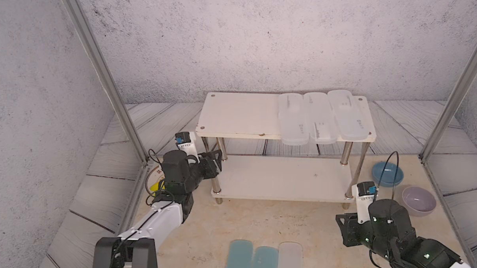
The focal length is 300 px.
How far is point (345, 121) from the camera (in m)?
0.82
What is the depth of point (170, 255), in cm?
95.2
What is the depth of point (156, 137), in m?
1.20
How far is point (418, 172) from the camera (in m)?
1.19
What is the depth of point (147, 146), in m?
1.24
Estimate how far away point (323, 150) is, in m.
1.25
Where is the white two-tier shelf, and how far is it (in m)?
(248, 154), 1.275 m
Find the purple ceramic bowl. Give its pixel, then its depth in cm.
(417, 201), 105.3 cm
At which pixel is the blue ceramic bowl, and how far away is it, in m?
(385, 174), 1.157 m
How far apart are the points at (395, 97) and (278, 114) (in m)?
0.50
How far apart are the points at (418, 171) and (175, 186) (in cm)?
95.3
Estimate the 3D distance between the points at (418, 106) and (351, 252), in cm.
59.4
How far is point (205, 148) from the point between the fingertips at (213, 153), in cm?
4.1
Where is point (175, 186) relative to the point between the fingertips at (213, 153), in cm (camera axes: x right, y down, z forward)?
-5.8, 9.6, -19.4
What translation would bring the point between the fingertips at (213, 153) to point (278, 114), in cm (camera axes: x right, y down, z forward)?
19.5, -10.5, -6.2
